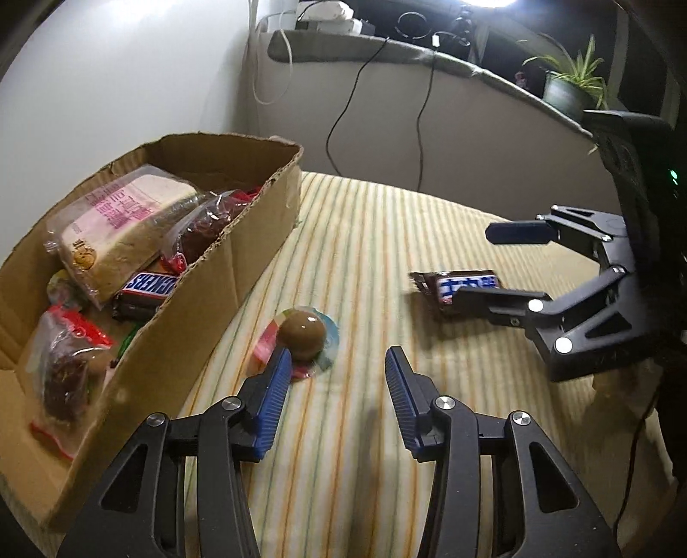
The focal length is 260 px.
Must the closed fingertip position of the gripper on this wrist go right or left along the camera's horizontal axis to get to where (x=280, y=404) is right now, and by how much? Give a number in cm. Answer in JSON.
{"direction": "left", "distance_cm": 2.2}

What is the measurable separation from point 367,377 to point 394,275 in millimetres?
79

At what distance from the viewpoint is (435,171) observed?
0.540 m

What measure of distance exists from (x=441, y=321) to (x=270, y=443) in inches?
5.11

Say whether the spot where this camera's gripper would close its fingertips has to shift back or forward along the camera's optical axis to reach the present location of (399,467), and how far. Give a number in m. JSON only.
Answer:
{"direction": "back", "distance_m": 0.030}

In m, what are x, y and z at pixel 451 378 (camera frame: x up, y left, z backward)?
(-0.054, -0.065, -0.137)

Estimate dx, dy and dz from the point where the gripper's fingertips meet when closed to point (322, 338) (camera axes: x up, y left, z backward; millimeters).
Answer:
(7, 8, -5)

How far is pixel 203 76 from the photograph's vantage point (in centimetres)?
28.8

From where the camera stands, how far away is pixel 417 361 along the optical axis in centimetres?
14.2

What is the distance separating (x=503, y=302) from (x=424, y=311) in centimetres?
5.9

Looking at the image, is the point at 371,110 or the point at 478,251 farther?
the point at 371,110

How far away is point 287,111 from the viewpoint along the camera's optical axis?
46.0cm

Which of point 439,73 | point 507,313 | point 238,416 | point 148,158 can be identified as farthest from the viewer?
point 439,73

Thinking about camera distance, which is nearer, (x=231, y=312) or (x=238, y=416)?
(x=238, y=416)

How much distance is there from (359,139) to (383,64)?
176 millimetres

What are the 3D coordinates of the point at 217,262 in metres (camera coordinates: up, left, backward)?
(0.009, 0.049, -0.100)

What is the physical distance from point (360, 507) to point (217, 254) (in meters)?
0.126

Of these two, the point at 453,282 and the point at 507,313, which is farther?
the point at 453,282

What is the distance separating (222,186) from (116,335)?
0.153 meters

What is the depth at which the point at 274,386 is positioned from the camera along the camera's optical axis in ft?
0.292

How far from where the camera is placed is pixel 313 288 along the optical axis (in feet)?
0.550

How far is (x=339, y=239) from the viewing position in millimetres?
201

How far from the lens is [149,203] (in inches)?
5.57

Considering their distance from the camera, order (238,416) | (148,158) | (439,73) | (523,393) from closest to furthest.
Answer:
(238,416)
(523,393)
(148,158)
(439,73)

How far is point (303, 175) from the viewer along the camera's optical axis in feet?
0.861

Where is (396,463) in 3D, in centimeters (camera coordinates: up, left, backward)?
(-8.4, -2.7, -10.2)

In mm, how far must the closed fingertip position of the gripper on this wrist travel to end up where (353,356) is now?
14
